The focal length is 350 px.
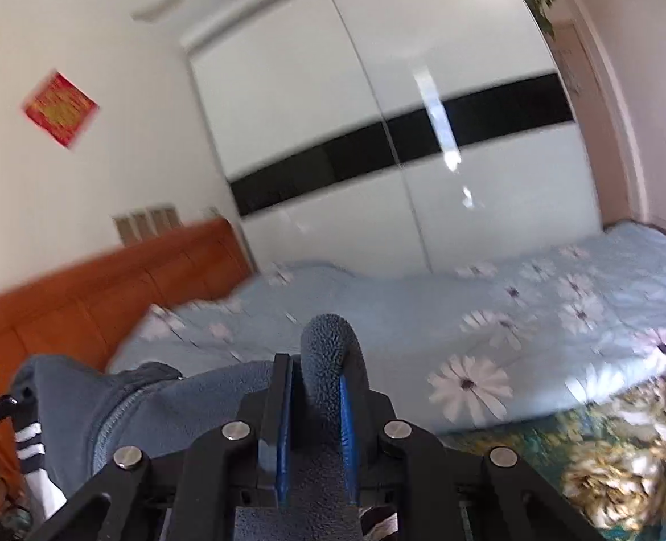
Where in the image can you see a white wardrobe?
[397,119]

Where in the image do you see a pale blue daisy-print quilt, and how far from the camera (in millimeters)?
[541,314], 867 millimeters

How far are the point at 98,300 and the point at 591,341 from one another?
1.55m

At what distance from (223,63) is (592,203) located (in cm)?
239.3

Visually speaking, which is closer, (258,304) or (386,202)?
(258,304)

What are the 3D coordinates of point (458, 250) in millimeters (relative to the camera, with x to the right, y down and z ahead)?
(685, -106, 1812)

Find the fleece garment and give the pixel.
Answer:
(198, 395)

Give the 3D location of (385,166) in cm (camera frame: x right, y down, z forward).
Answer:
(28.7, -56.3, 182.4)

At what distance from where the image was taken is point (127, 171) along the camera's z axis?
1.49m

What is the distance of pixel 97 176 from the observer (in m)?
1.32

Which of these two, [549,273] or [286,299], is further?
[286,299]

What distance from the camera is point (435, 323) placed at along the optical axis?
1080 millimetres

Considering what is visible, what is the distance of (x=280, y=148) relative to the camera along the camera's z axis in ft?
6.54

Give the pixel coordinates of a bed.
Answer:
(653, 423)

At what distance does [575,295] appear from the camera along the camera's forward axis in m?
0.87

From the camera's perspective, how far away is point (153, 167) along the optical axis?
5.445 ft

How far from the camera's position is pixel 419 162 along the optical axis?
175.6 cm

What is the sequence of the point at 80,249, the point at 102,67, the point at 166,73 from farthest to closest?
the point at 166,73 → the point at 102,67 → the point at 80,249

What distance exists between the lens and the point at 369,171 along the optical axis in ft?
6.10

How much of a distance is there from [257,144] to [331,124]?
49.8 cm

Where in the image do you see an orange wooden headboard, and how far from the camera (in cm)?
[85, 296], 105.1 cm

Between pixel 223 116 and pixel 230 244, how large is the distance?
89.0 cm
